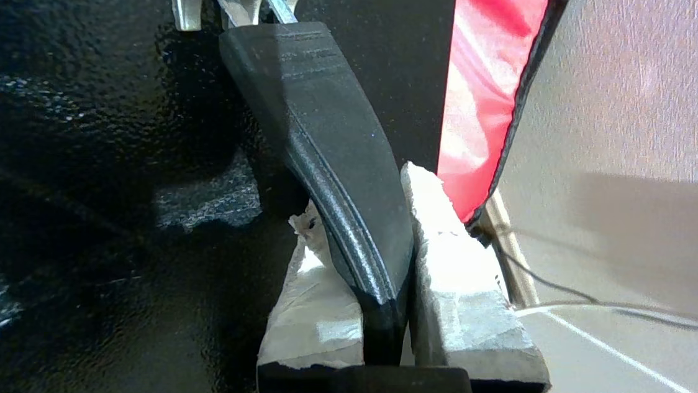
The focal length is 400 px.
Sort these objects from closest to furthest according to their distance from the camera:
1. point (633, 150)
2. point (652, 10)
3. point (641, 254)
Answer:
1. point (652, 10)
2. point (633, 150)
3. point (641, 254)

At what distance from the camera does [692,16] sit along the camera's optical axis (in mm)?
224

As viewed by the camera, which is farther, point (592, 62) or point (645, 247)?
point (645, 247)

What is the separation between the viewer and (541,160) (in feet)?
1.302

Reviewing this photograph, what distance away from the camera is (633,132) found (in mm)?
301

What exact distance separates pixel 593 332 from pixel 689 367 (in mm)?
126

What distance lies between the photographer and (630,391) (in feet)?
1.842

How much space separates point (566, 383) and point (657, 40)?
543 millimetres

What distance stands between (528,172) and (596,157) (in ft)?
0.278

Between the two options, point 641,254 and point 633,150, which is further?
point 641,254

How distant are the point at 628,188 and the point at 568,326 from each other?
0.390m

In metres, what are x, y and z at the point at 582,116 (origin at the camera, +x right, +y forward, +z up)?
(0.189, 0.324, 0.064)

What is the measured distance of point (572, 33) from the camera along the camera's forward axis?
278 mm

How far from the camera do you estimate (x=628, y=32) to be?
252 mm

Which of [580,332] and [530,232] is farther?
[580,332]

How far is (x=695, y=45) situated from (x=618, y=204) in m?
0.172

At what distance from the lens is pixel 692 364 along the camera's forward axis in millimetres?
479

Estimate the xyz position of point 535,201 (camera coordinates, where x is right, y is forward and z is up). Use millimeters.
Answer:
(210, 453, -5)

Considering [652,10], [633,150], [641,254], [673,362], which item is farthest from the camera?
[673,362]

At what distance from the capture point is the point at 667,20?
0.233 metres

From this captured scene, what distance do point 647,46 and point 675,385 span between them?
519 millimetres

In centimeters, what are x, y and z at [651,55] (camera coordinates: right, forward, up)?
(19.0, 25.2, 8.9)

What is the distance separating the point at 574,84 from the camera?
307 mm
